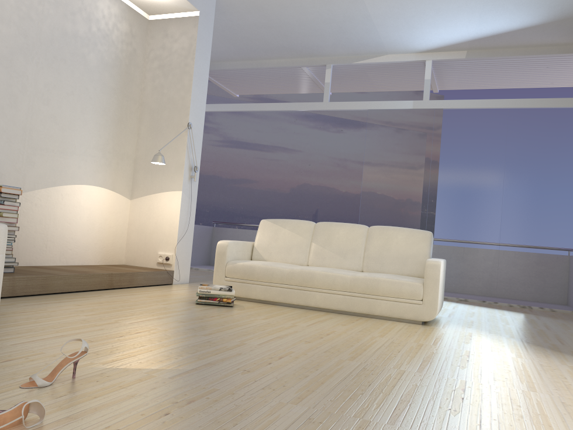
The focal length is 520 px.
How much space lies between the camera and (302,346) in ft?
10.1

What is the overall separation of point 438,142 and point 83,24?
494cm

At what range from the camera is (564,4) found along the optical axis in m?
5.97

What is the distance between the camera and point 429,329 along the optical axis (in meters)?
4.24

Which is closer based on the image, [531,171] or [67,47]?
[67,47]

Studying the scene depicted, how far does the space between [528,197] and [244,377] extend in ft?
19.8

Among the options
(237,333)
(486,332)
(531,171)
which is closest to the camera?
(237,333)

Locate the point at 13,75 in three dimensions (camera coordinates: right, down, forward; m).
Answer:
(-2.44, -1.25, 4.62)

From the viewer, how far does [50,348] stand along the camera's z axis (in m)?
2.45

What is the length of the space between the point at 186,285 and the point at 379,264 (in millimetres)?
2308

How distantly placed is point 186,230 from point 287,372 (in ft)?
12.9

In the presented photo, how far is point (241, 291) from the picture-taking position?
503 centimetres

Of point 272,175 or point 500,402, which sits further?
point 272,175

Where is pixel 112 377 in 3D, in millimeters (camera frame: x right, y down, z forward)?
(-700, 654, 2079)

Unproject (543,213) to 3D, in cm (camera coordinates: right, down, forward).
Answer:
(347, -2, 703)

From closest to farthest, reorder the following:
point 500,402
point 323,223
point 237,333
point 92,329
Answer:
point 500,402 < point 92,329 < point 237,333 < point 323,223

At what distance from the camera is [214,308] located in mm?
4315

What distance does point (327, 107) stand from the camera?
821cm

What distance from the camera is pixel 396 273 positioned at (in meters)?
5.06

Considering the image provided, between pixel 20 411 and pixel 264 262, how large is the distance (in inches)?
144

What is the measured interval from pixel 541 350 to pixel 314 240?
7.98 feet

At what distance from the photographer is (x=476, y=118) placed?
24.4 feet

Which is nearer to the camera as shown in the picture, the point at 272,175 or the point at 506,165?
the point at 506,165
